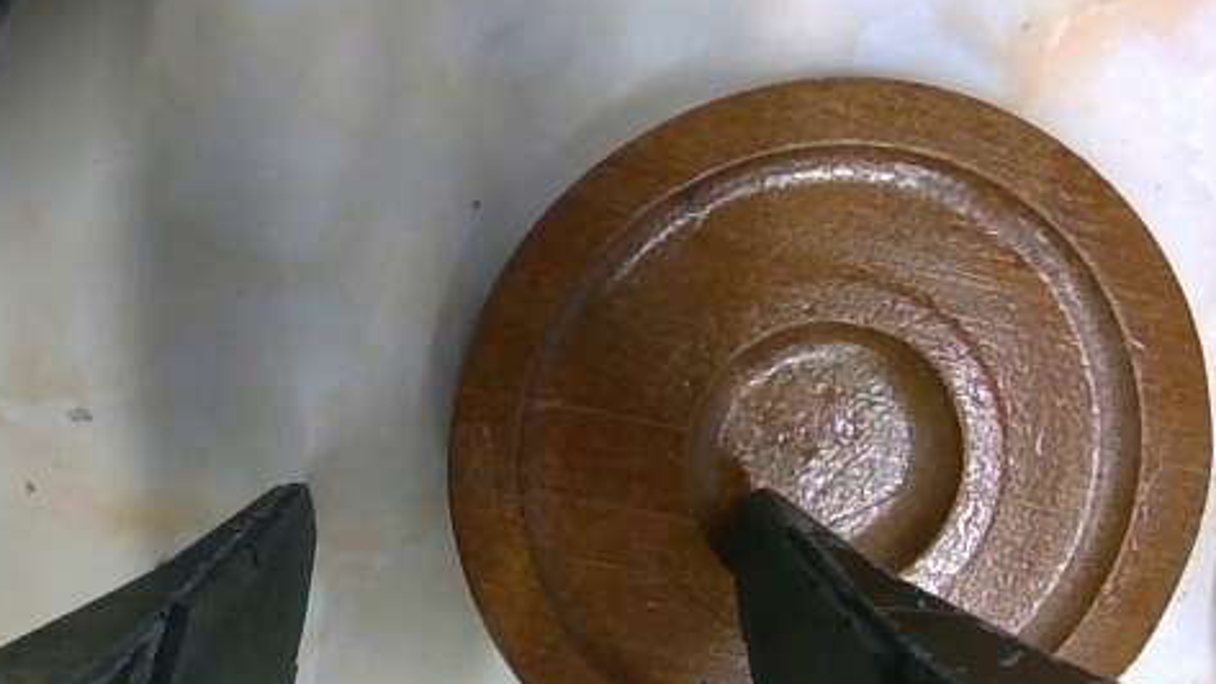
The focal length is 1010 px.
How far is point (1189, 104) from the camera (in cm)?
14.4
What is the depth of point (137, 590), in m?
0.104
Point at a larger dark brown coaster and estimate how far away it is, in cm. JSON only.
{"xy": [854, 297], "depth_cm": 14.2}
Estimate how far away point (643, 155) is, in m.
0.139
